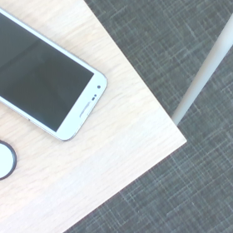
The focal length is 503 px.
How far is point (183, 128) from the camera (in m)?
1.214
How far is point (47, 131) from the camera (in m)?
0.468
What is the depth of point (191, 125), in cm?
121.9
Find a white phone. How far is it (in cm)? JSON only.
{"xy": [26, 70], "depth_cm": 46.9}
